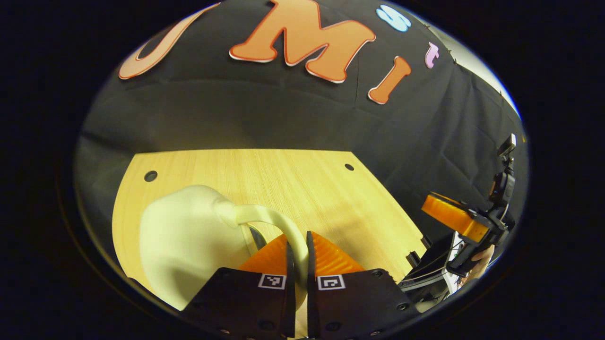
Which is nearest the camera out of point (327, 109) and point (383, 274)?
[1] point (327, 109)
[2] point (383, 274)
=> 2
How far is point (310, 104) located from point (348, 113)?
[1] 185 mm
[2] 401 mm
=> 1
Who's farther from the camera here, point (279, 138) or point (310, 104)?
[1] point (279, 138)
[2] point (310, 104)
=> 1
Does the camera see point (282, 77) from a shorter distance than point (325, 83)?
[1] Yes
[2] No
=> 1
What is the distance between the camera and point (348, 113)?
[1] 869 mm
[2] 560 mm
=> 2
